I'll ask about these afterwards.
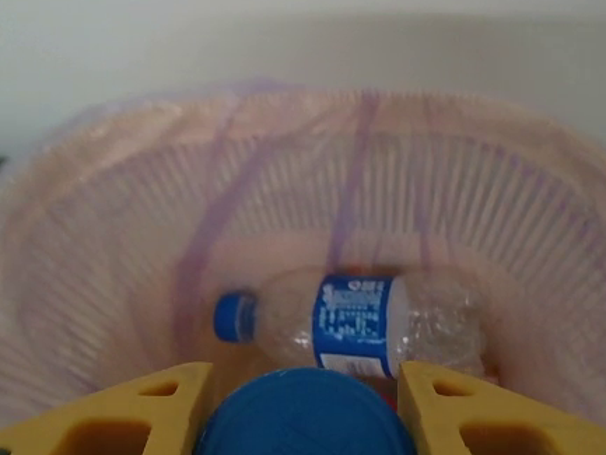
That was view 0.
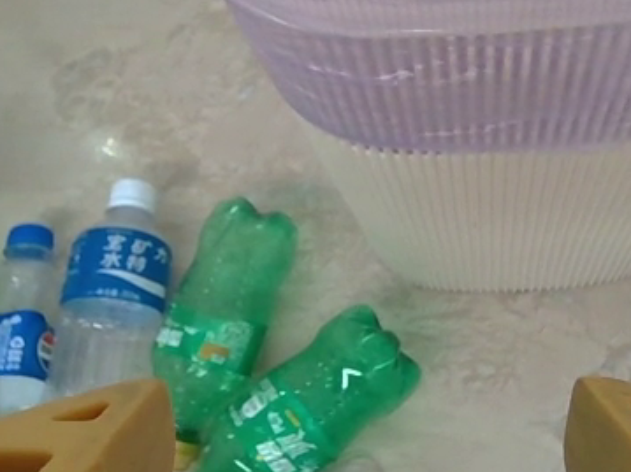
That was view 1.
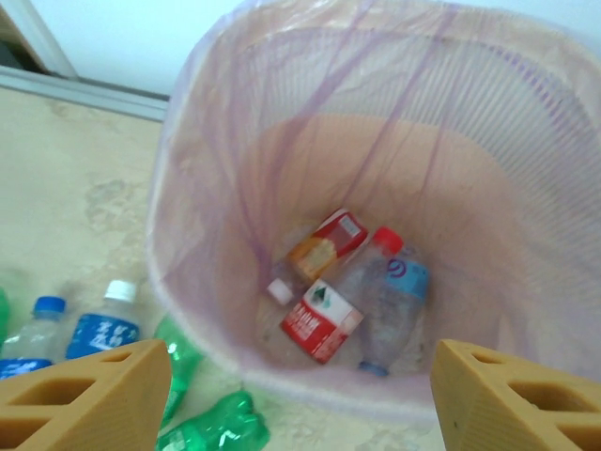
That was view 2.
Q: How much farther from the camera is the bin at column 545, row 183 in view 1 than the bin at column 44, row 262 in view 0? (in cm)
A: 4.6 centimeters.
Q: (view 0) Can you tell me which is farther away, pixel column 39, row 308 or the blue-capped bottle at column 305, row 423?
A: Pixel column 39, row 308.
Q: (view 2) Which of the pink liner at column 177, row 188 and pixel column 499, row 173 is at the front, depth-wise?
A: The pink liner at column 177, row 188.
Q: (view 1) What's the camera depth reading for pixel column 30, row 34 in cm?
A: 62.5 centimeters.
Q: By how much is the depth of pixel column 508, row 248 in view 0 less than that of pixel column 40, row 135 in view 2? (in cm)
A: 30.9 centimeters.
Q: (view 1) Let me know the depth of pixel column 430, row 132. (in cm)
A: 24.0 centimeters.
